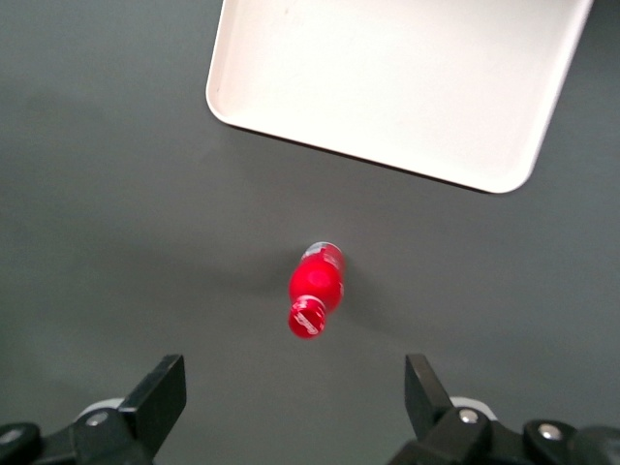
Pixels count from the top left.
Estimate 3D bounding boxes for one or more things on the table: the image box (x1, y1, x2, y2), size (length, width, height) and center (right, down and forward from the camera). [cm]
red bottle: [289, 242, 345, 338]; [4.8, 4.1, 18.1]; [0.9, 4.4, 37.1] cm

